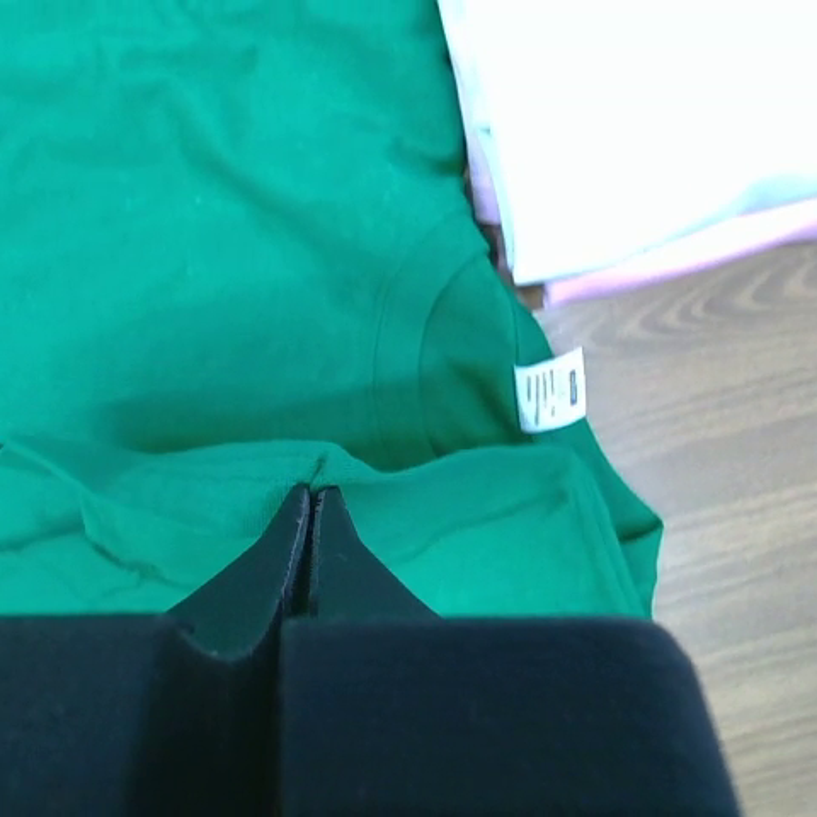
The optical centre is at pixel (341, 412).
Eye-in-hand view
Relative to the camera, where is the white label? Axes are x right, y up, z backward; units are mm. 85, 10, -273
